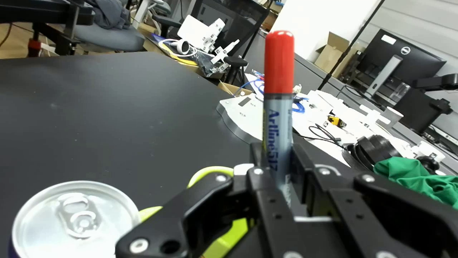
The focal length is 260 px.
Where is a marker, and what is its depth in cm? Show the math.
Position in the image: (279, 59)
Endpoints: (263, 117), (291, 118)
Apparent span = √((291 - 263)² + (118 - 117)²) = 28 px
Physical span ≈ 1.6 cm
Depth = focal length · physical span / apparent span = 260 · 1.6 / 28 = 14.9 cm
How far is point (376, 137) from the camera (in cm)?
79.1
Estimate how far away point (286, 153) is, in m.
0.16
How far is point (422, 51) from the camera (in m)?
1.97
